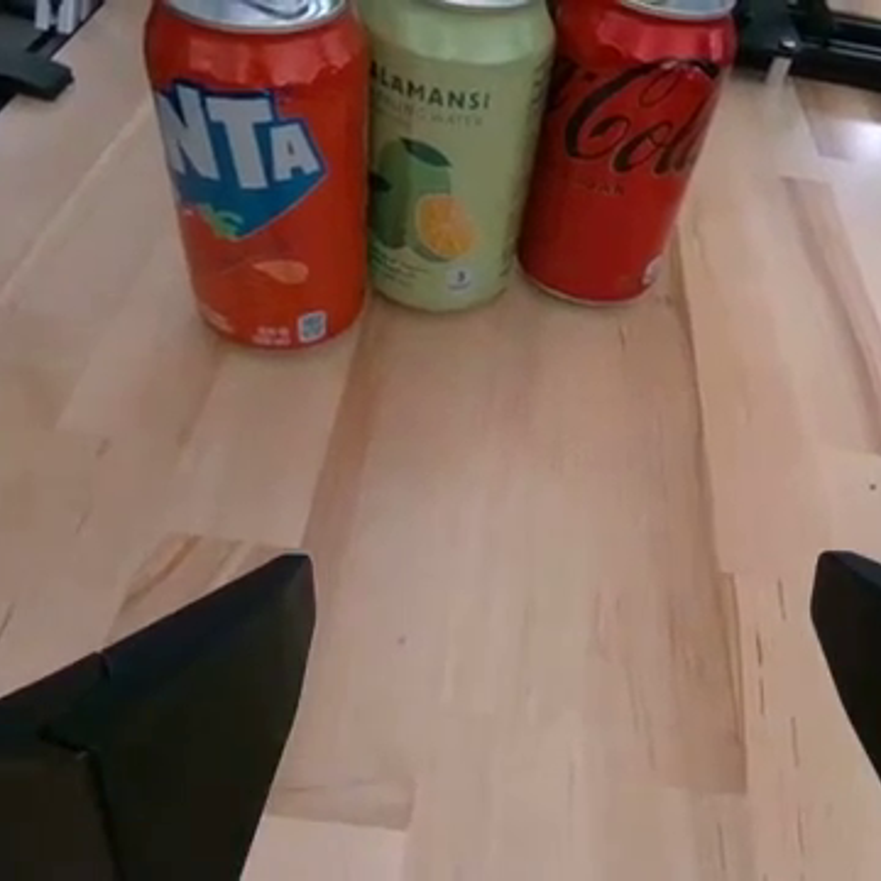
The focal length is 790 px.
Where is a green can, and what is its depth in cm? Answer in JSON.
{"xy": [463, 50], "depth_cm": 24.6}
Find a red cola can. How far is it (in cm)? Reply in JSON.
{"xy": [642, 59], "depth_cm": 26.2}
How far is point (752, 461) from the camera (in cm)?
30.5
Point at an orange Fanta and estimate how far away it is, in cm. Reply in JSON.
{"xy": [255, 62], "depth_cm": 21.9}
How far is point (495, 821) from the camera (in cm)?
21.0
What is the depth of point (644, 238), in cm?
32.1
